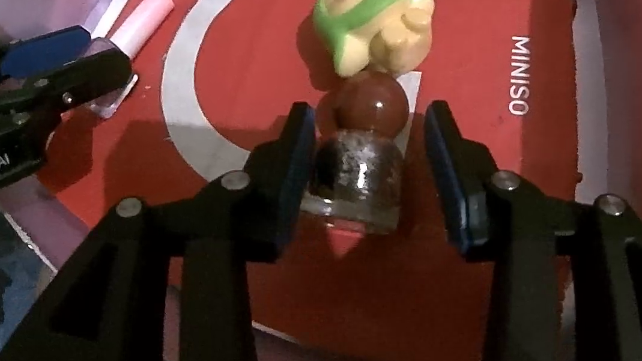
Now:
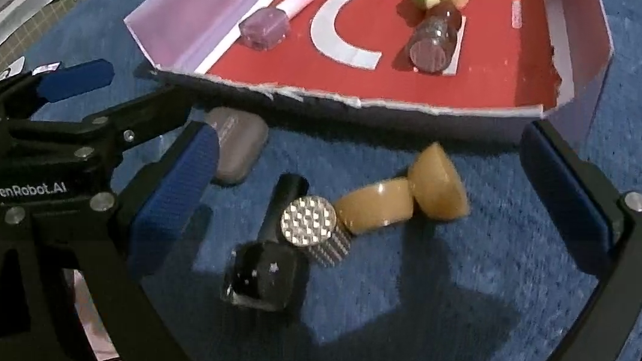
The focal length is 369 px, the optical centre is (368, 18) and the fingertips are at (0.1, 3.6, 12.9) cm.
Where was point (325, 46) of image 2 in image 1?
[177, 123]
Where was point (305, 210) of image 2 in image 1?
out of view
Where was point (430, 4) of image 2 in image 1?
[348, 68]
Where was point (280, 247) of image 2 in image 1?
out of view
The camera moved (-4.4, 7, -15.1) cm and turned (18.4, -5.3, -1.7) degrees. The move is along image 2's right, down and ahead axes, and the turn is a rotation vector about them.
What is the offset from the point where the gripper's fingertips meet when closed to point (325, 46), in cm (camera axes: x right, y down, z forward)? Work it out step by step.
In image 1: (177, 123)
Lens distortion: noticeable, but triangulation still works here
With the camera's turn undone = (177, 123) rotated by (-18.4, 5.3, 1.7) degrees = (188, 254)
Shift in y = 254 - 46 = 208 px
Pixels from centre = 254 - 18 = 236 px
Depth = (focal length · move down - pixels from centre · move ahead) / shift = (369 · 7 - 236 · (-15.1)) / 208 = (2583 - (-3563.6)) / 208 = 6146.6 / 208 = 29.6 cm
Right of the camera = (x - centre x) · depth / focal length = (325 - 368) · 29.6 / 369 = -3.4 cm
Down from the camera = (y - centre y) · depth / focal length = (46 - 18) · 29.6 / 369 = 2.2 cm
From the fingertips = (right, down, depth) - fingertips = (-3.4, 2.2, 29.6) - (0.1, 3.6, 12.9) = (-3.5, -1.4, 16.7) cm
Between the fingers? no
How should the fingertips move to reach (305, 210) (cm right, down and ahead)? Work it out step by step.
In image 1: out of view, so can't triangulate
Depth by eye ≈ 14.6 cm
Right of the camera ≈ -2.7 cm
Down from the camera ≈ 8.5 cm
From the fingertips = (right, down, depth) - fingertips = (-2.7, 8.5, 14.6) - (0.1, 3.6, 12.9) = (-2.8, 4.9, 1.7) cm
Between the fingers? no
